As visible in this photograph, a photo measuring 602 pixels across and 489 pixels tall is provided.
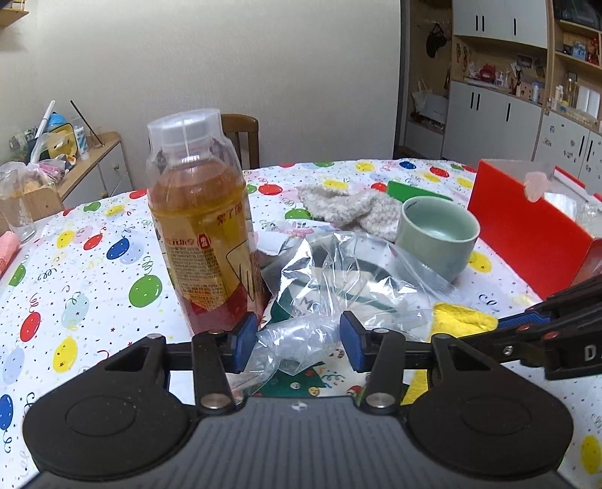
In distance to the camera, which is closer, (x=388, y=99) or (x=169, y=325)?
(x=169, y=325)

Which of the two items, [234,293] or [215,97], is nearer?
[234,293]

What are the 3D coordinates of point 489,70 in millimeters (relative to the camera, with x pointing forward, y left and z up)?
(1679, -1705, 1594)

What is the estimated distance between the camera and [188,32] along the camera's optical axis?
757 mm

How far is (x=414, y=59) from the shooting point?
7.492ft

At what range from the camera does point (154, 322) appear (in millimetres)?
243

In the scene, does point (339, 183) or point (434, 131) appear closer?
point (339, 183)

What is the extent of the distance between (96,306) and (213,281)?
0.658 feet

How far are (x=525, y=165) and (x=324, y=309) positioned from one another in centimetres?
44.6

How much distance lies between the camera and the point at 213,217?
5.84 inches

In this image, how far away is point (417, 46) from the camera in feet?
7.190

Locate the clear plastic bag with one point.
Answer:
(339, 278)

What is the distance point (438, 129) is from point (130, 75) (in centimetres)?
258.0

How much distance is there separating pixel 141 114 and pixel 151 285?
3.086ft

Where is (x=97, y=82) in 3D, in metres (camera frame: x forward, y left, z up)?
(0.732, 0.774, 0.646)

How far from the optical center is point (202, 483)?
1.28 inches

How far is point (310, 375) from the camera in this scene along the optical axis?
0.563 feet

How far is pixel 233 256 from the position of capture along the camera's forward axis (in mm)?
167
